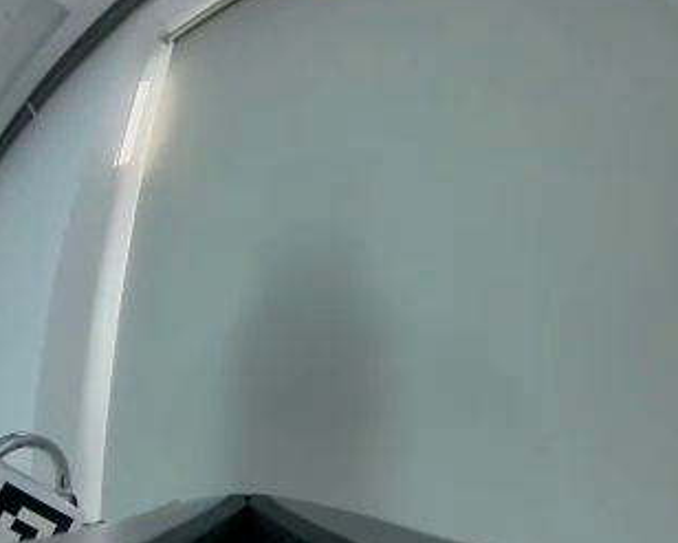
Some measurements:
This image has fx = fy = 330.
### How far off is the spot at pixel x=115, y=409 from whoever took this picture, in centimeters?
58.1 centimeters, roughly.

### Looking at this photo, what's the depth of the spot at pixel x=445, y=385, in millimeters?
Estimated at 439 millimeters.

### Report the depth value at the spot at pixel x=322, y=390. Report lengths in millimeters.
I'd say 482 millimeters.

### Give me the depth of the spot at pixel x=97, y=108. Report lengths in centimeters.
87.9 centimeters.

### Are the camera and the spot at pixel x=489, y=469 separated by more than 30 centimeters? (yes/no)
Yes

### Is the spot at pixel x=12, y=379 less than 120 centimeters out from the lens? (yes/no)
Yes

